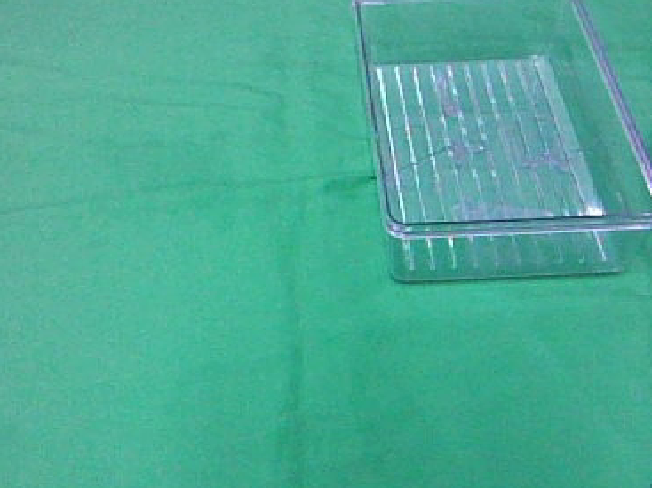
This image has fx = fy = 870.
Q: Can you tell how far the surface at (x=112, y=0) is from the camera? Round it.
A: 23in, roughly.
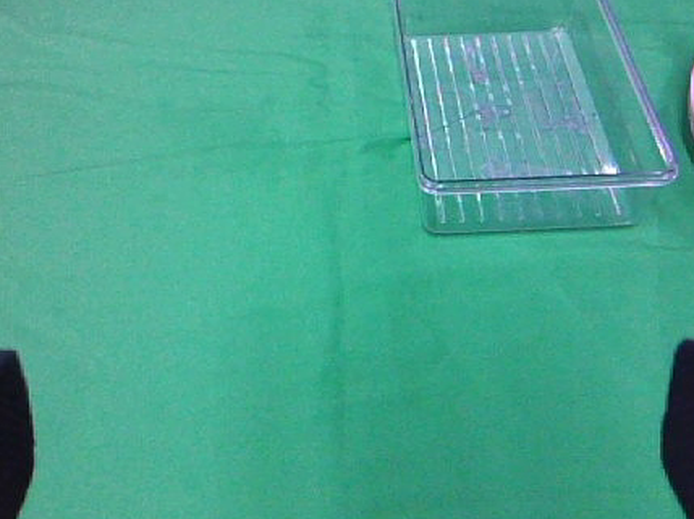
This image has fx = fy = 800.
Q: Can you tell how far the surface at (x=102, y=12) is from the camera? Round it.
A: 22in, roughly.
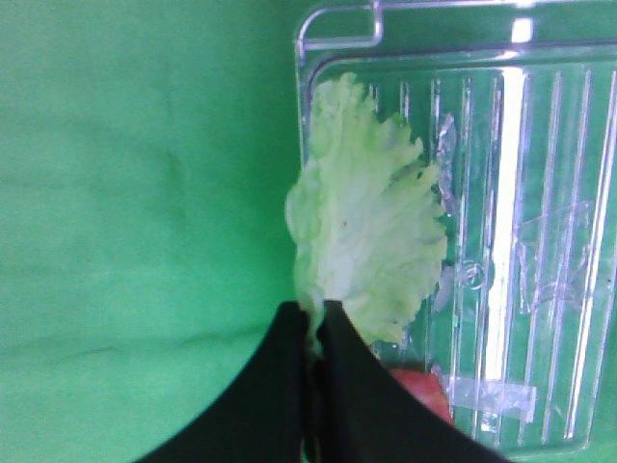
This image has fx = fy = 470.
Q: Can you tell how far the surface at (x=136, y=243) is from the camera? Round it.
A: 7in, roughly.
